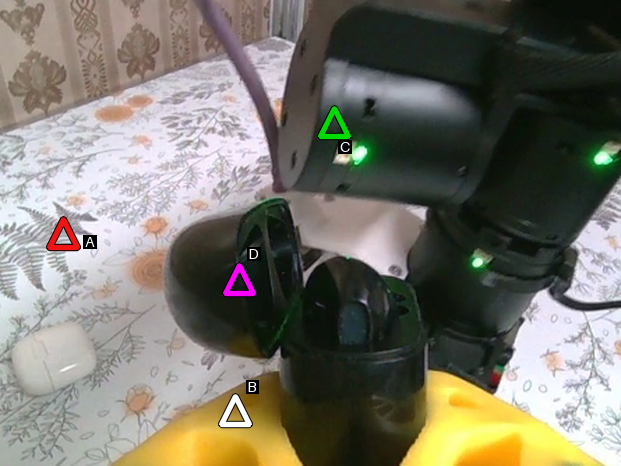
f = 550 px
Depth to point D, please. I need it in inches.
2.7 inches
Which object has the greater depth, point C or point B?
point C
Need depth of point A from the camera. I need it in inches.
18.3 inches
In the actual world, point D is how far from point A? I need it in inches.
17.5 inches
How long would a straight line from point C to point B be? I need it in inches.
3.8 inches
